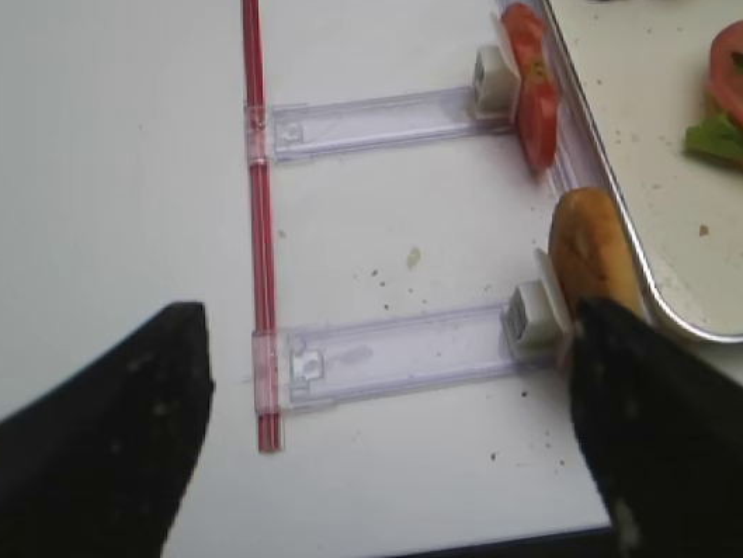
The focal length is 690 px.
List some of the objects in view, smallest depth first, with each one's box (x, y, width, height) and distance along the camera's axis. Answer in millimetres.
- brown bread bun: [549, 188, 94, 130], 269 mm
- tomato slice: [501, 3, 59, 171], 346 mm

